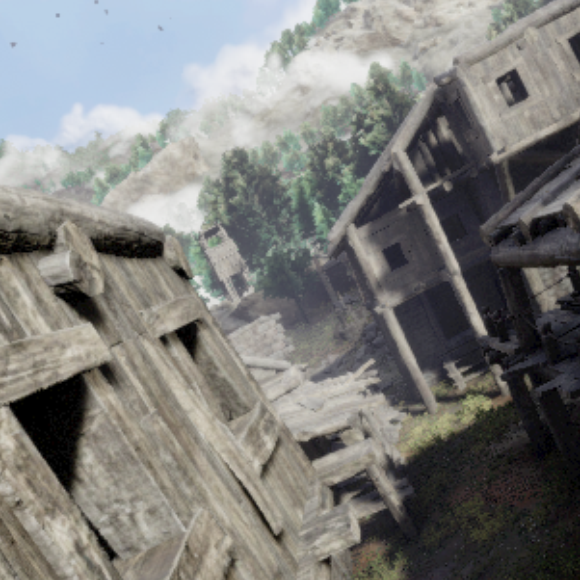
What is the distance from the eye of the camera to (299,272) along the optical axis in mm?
55254

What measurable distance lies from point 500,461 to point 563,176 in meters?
8.36

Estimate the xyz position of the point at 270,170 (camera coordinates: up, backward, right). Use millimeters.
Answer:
(13852, -75471, -1932)

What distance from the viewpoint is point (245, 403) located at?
533 centimetres

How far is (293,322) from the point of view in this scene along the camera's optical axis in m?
62.5

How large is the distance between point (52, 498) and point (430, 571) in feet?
44.4

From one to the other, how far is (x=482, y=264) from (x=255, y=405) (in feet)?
69.7

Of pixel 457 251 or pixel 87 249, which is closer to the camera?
pixel 87 249

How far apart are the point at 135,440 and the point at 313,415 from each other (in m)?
13.9

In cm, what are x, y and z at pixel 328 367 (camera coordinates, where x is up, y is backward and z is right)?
(-467, -3621, 240)

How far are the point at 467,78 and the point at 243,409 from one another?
1579cm

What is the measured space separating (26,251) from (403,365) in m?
23.1

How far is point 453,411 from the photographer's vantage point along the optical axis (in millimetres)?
22007

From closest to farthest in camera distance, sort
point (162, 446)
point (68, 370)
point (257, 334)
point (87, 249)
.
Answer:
point (68, 370)
point (162, 446)
point (87, 249)
point (257, 334)

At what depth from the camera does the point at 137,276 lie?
15.8ft

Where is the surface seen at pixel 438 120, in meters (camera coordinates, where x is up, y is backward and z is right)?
(6.11, -22.81, 5.51)

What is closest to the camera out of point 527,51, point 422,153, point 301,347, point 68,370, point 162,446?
point 68,370

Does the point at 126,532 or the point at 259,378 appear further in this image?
the point at 259,378

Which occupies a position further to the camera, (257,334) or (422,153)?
(257,334)

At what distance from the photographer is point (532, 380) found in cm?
1219

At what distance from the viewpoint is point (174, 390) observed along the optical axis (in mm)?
4033

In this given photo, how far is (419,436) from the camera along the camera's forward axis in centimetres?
2149

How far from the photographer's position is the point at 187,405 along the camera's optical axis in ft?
13.2
